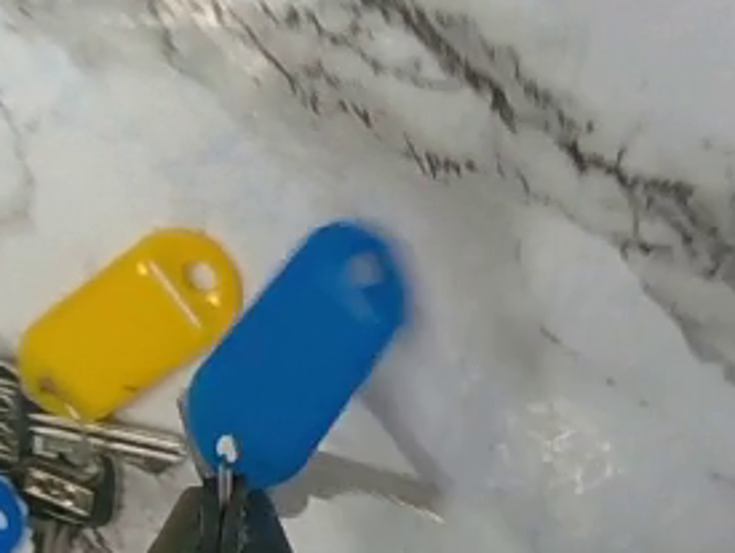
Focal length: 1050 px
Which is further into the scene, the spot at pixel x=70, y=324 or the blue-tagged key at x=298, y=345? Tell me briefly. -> The spot at pixel x=70, y=324, by depth.
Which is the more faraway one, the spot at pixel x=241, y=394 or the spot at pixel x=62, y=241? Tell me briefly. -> It's the spot at pixel x=62, y=241.
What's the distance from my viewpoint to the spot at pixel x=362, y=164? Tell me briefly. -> I'd say 17.2 cm.
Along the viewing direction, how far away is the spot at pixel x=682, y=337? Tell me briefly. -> Depth: 16.7 cm.
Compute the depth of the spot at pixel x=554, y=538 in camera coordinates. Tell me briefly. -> Close to 18.2 cm.
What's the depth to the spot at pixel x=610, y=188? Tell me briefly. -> The depth is 16.4 cm.
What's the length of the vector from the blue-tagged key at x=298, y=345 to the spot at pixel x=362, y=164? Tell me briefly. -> That's roughly 3.4 cm.
